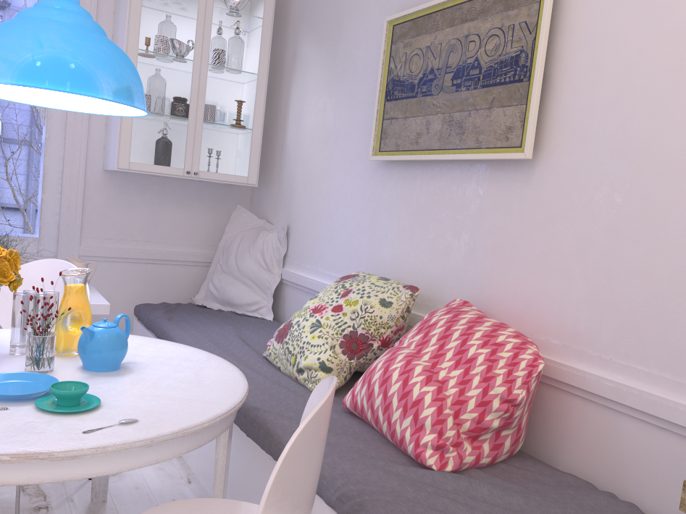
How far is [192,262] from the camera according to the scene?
413 cm

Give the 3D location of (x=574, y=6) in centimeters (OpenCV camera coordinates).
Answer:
(73, -79, 203)

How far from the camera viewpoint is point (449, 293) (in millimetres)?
2470

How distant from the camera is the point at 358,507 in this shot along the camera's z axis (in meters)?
1.55

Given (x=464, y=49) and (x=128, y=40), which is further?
(x=128, y=40)

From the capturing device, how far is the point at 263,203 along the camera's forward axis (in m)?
4.11

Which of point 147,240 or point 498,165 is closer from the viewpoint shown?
point 498,165

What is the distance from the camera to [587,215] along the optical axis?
194 centimetres

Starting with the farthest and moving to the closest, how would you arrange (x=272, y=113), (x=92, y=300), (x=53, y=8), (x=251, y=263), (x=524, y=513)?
1. (x=272, y=113)
2. (x=251, y=263)
3. (x=92, y=300)
4. (x=53, y=8)
5. (x=524, y=513)

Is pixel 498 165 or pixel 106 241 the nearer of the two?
pixel 498 165

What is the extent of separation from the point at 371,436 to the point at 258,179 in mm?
2240

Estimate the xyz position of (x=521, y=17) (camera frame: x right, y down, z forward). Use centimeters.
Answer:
(59, -79, 214)

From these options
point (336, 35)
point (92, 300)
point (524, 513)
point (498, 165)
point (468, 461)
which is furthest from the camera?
point (336, 35)

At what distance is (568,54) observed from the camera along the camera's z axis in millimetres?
2036

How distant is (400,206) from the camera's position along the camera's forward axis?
2789 mm

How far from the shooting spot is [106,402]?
160 cm

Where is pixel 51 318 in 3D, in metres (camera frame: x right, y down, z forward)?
(-0.83, 0.18, 1.84)

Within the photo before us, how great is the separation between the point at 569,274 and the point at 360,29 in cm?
178

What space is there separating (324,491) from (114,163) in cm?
245

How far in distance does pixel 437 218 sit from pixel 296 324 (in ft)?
2.31

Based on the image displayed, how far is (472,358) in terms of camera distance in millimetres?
1892

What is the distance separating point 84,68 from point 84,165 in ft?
6.62

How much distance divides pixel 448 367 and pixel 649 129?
0.88 meters
